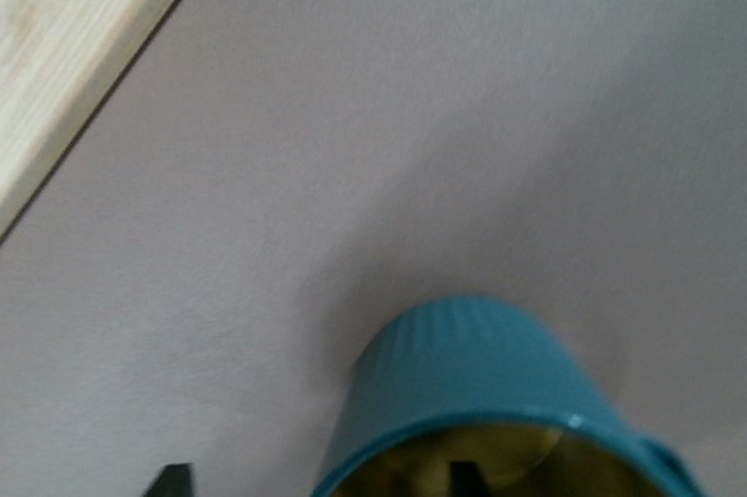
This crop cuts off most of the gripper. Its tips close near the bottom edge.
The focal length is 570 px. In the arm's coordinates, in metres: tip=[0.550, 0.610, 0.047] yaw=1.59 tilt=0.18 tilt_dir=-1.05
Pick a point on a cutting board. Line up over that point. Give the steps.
Cutting board: pixel (8, 39)
Where the gripper would land: (321, 482)
Error right in the image ≈ -0.101 m
Error up in the image ≈ 0.129 m
Image right, in the arm's axes = (cos(yaw), sin(yaw)) = (cos(1.59), sin(1.59)) = (-0.019, 1.000)
Image up, in the arm's axes = (-sin(yaw), cos(yaw)) = (-1.000, -0.019)
Move = error right * image right + error up * image up = -0.101 * (-0.019, 1.000) + 0.129 * (-1.000, -0.019) = (-0.127, -0.103) m
New position = tip + move = (0.550, 0.610) + (-0.127, -0.103) = (0.423, 0.507) m
Length of the move = sqrt((-0.127)^2 + (-0.103)^2) = 0.164 m
Lined up already (within 0.02 m)? 0.164 >= 0.02, so no
